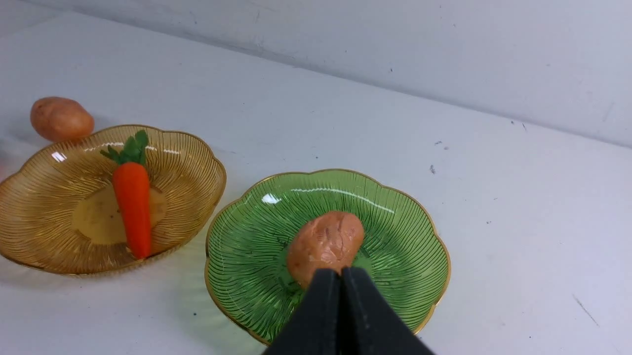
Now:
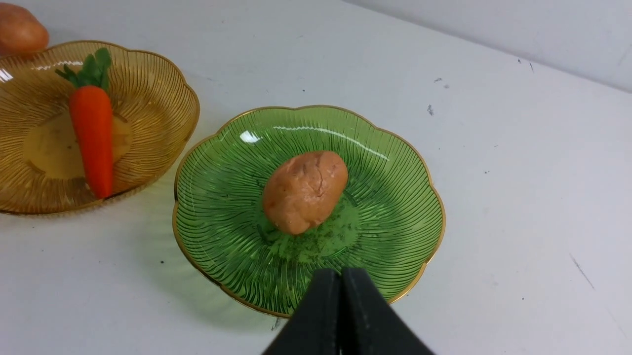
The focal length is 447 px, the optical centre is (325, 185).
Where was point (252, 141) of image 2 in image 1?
[272, 203]
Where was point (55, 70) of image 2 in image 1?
[100, 150]
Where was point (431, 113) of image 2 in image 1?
[433, 172]
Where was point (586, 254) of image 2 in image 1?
[588, 294]
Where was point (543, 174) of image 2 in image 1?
[542, 222]
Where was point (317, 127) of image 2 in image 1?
[329, 188]
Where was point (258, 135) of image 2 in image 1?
[278, 198]
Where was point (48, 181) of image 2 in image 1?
[94, 247]
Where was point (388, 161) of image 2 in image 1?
[395, 215]
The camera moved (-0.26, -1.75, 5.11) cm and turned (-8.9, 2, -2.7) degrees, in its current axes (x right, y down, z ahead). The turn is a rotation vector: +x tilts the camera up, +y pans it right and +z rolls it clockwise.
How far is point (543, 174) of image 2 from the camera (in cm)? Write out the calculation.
In image 1: (542, 222)
Lens distortion: small
Corrected for the turn = (542, 222) rotated by (8.9, -2, 2.7) degrees = (522, 162)
Shift in x = 522 - 543 = -21 px
Pixels from centre = 522 - 325 = 197 px
Depth = (focal length · move right - pixels from centre · move ahead) / shift = (447 · (-0.26) - 197 · 5.11) / (-21) = (-116.22 - 1006.67) / (-21) = -1122.89 / (-21) = 53.5 cm
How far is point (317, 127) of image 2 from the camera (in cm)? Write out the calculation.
In image 1: (329, 188)
Lens distortion: small
Corrected for the turn = (329, 188) rotated by (8.9, -2, 2.7) degrees = (315, 118)
Shift in y = 118 - 127 = -9 px, too small to triangulate
Depth by eye ≈ 49.2 cm
